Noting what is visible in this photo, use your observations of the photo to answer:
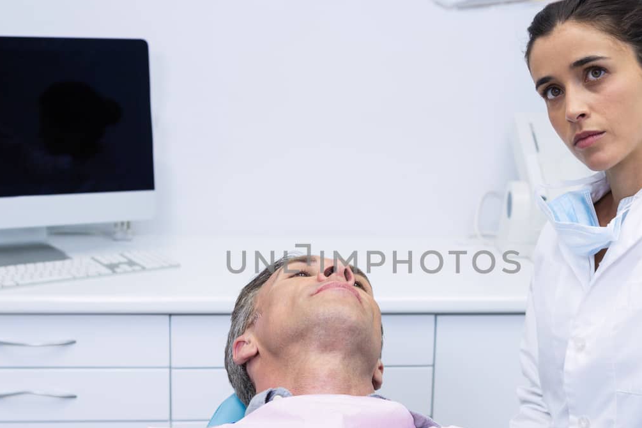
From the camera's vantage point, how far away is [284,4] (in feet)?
7.52

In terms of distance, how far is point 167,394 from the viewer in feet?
5.82

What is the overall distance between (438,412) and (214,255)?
2.37 feet

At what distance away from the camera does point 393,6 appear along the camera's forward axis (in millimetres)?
2315

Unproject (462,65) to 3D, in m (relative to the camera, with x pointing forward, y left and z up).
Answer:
(2.34, -0.42, 0.44)

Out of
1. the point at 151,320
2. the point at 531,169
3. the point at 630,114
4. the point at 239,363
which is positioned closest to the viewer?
the point at 630,114

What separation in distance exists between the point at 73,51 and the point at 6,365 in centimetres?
78

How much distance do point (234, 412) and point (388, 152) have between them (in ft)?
4.06

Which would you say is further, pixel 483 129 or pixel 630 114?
pixel 483 129

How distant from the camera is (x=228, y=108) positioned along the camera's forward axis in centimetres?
231

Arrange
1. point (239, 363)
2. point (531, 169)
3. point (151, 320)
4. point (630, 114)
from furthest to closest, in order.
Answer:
1. point (531, 169)
2. point (151, 320)
3. point (239, 363)
4. point (630, 114)

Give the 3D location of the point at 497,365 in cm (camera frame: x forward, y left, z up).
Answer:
(182, -42, -36)

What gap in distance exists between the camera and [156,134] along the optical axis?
2311mm

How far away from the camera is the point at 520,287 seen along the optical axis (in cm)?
186

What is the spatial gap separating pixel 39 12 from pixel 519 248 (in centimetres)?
146

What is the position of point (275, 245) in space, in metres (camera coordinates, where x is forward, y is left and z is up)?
(2.24, 0.13, -0.09)

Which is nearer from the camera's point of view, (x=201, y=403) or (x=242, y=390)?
(x=242, y=390)

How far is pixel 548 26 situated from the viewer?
4.02 ft

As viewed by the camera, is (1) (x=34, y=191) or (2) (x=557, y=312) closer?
(2) (x=557, y=312)

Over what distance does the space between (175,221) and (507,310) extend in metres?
1.05

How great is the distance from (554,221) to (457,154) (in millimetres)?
1129

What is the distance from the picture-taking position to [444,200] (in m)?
2.39

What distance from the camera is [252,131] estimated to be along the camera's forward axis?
2324 mm
